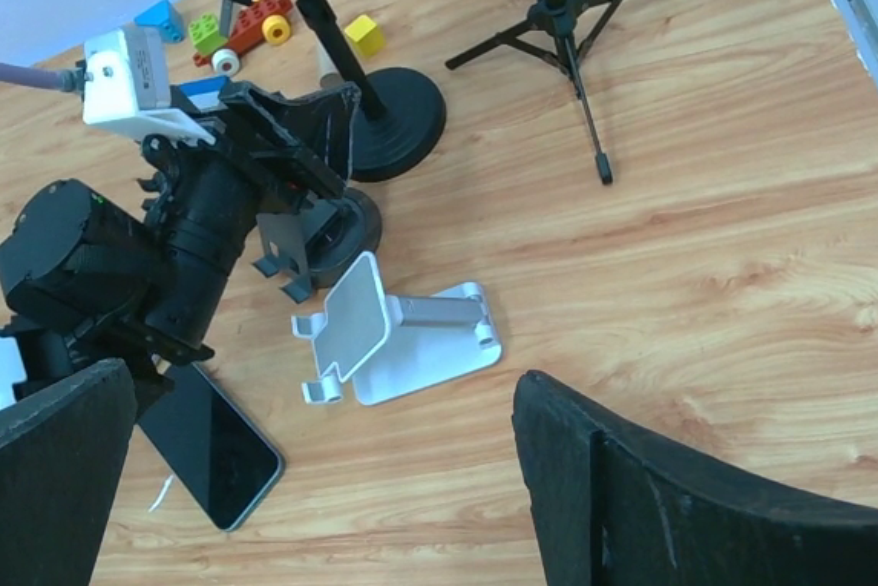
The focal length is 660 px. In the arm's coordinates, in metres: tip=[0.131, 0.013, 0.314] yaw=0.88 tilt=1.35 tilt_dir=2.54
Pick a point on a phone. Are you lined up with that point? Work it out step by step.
Phone: at (229, 465)
Spot straight below the gripper: (534, 527)
Offset right in the picture ≈ -0.221 m
Offset up in the picture ≈ 0.056 m
Picture right, in the arm's axes = (cos(yaw), sin(yaw)) = (cos(0.88), sin(0.88)) = (0.637, 0.771)
Picture up, in the arm's axes = (-sin(yaw), cos(yaw)) = (-0.771, 0.637)
Move = offset right * picture right + offset up * picture up = -0.221 * (0.637, 0.771) + 0.056 * (-0.771, 0.637) = (-0.184, -0.135) m
New position = tip + move = (0.131, 0.013) + (-0.184, -0.135) = (-0.053, -0.122) m
Distance to move = sqrt((-0.184)^2 + (-0.135)^2) = 0.228 m
Lined up (within 0.02 m)? 0.228 >= 0.02, so no
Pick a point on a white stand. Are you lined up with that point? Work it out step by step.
White stand: at (391, 365)
Spot straight below the gripper: (534, 527)
Offset right in the picture ≈ -0.087 m
Offset up in the picture ≈ 0.116 m
Picture right, in the arm's axes = (cos(yaw), sin(yaw)) = (cos(0.88), sin(0.88)) = (0.637, 0.771)
Picture up, in the arm's axes = (-sin(yaw), cos(yaw)) = (-0.771, 0.637)
Move = offset right * picture right + offset up * picture up = -0.087 * (0.637, 0.771) + 0.116 * (-0.771, 0.637) = (-0.145, 0.007) m
New position = tip + move = (0.131, 0.013) + (-0.145, 0.007) = (-0.014, 0.020) m
Distance to move = sqrt((-0.145)^2 + 0.007^2) = 0.145 m
Lined up (within 0.02 m)? 0.145 >= 0.02, so no
